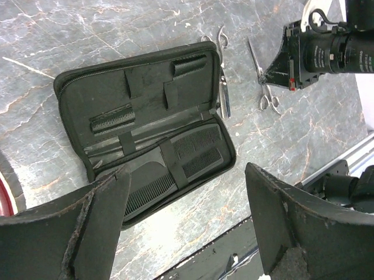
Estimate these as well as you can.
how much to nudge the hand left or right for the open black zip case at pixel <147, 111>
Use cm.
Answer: 5.7 left
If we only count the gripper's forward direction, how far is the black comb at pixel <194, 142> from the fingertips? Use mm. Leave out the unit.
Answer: 146
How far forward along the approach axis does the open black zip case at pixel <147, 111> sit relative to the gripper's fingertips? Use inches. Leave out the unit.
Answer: 5.9
